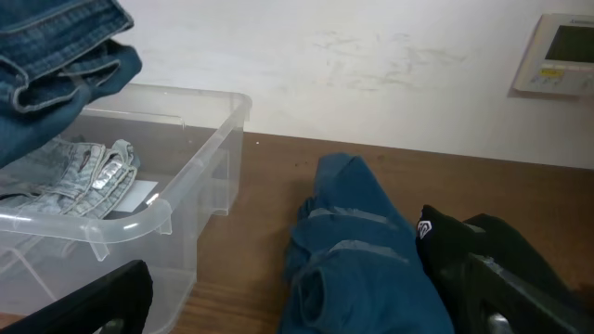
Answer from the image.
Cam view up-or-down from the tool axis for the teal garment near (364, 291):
Down
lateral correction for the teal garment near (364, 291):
Right
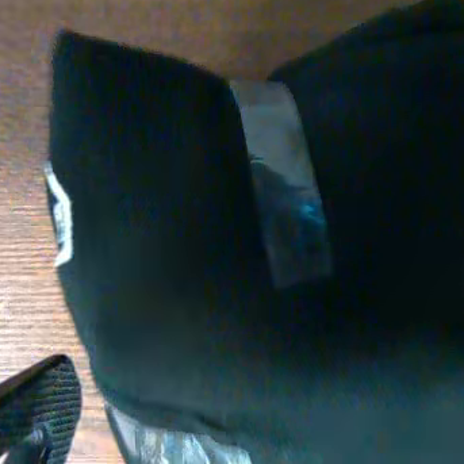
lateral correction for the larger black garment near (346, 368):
Right
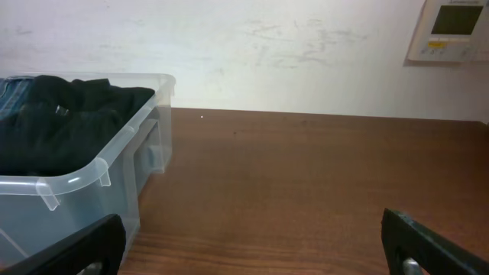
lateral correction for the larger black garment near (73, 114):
Left
